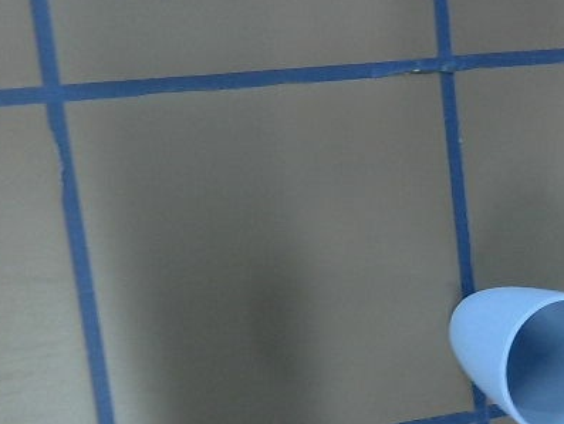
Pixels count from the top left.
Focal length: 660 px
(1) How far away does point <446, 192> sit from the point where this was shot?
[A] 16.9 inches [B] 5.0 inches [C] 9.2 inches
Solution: A
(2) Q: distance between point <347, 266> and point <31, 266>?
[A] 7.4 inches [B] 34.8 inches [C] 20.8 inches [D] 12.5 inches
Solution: A
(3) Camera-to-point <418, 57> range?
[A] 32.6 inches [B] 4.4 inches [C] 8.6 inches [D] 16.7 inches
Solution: D
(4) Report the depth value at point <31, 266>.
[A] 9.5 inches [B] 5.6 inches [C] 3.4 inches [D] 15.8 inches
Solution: D
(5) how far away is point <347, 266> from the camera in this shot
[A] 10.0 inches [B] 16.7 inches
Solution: B
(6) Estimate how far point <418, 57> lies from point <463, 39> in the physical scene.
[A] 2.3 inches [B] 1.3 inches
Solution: B
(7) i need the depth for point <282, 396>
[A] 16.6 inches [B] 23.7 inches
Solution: A
